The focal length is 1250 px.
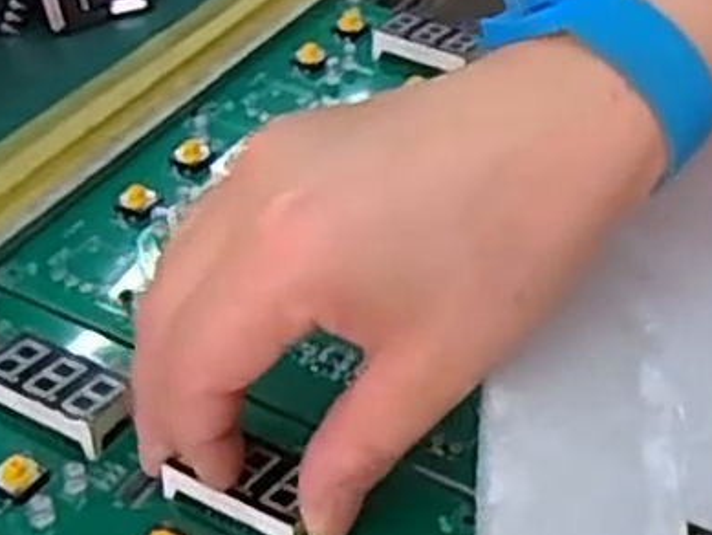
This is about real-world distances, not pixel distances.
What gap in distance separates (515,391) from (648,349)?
0.146ft

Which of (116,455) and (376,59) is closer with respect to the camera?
(116,455)

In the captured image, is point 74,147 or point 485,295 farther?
point 74,147

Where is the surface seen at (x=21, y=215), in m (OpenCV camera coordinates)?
(-0.101, -0.016, 0.381)

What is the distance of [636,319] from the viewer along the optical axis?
0.310m

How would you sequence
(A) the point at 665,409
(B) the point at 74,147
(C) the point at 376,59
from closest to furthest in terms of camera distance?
(A) the point at 665,409 < (B) the point at 74,147 < (C) the point at 376,59

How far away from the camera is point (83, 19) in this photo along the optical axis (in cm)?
46.0

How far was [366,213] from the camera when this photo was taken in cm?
25.3

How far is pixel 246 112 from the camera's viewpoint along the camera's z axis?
438mm

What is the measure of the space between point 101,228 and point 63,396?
8.5 centimetres

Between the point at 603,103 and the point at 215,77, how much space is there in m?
0.204

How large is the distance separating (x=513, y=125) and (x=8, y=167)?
0.186 m

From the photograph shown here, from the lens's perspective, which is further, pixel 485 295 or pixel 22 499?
pixel 22 499

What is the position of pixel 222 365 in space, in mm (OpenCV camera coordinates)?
(-28, 21, 263)

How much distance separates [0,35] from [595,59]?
262mm

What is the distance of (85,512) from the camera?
305 millimetres

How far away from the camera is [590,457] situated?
276mm

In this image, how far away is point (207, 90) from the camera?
44.0 cm

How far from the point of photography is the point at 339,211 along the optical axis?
253mm

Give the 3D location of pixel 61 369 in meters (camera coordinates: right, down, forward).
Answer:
(-0.076, 0.026, 0.325)

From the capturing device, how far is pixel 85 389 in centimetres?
31.9

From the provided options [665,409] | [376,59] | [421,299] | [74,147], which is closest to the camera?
[421,299]

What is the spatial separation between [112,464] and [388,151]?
115mm
